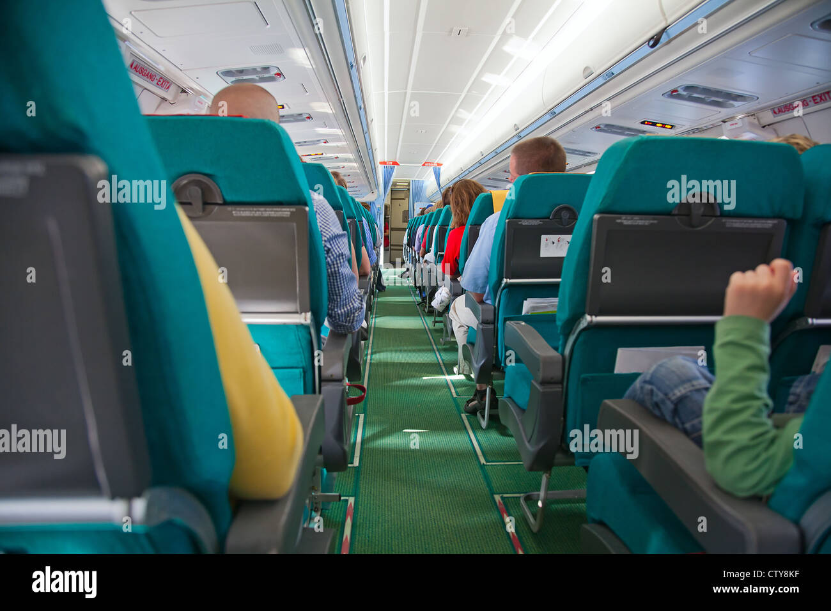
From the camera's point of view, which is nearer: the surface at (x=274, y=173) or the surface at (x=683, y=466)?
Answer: surface at (x=683, y=466)
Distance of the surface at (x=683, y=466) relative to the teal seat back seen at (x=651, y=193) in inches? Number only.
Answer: 22.6
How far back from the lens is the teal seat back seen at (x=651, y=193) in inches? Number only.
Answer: 40.8
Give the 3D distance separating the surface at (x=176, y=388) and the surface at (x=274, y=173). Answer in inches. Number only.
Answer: 22.2
